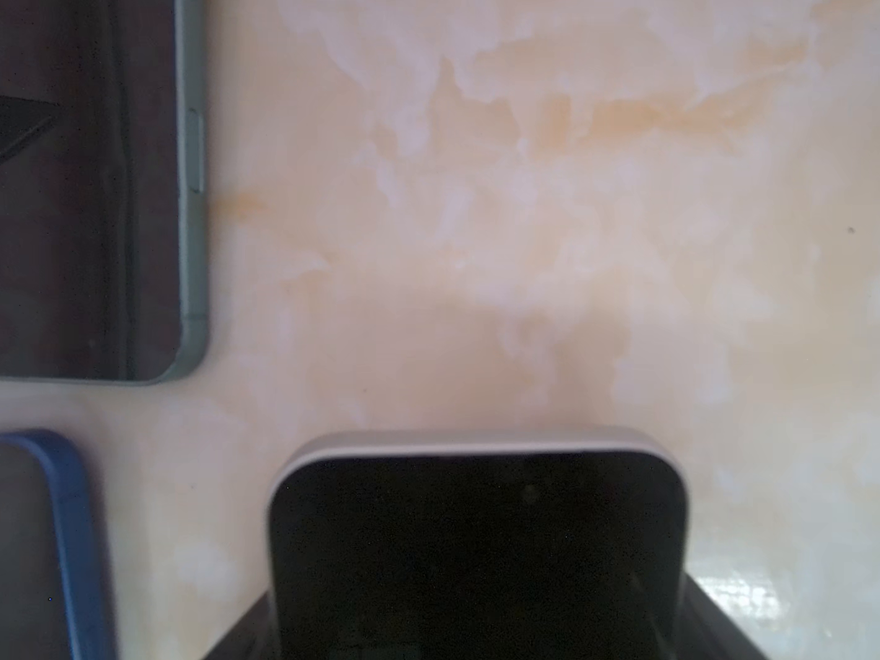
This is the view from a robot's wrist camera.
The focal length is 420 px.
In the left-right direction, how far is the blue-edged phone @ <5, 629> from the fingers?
Should be 107 mm to the left.

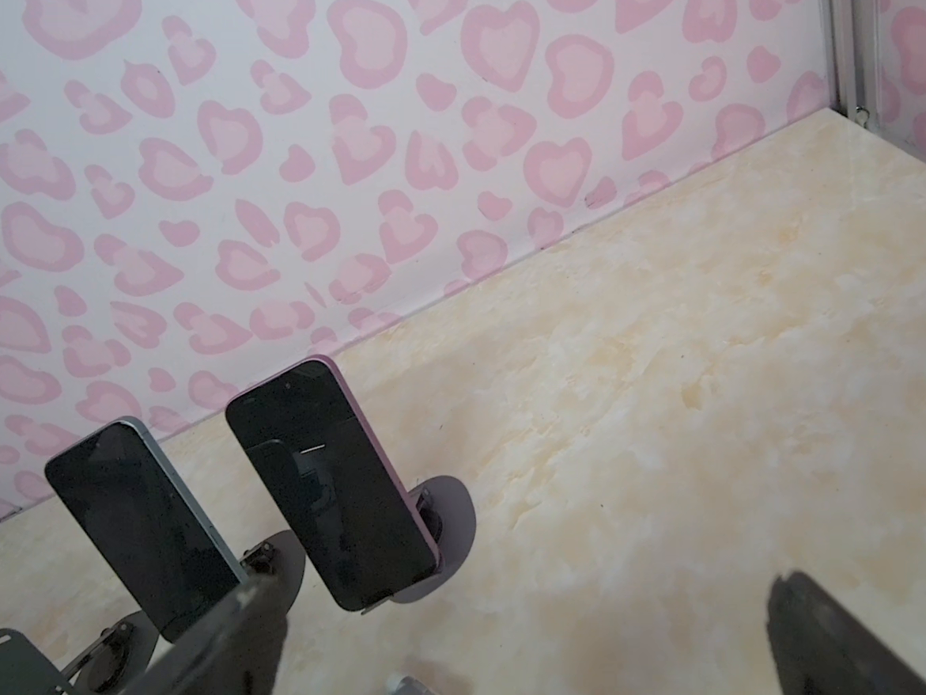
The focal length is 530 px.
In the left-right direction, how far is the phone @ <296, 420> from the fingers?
Should be 127 mm to the left.

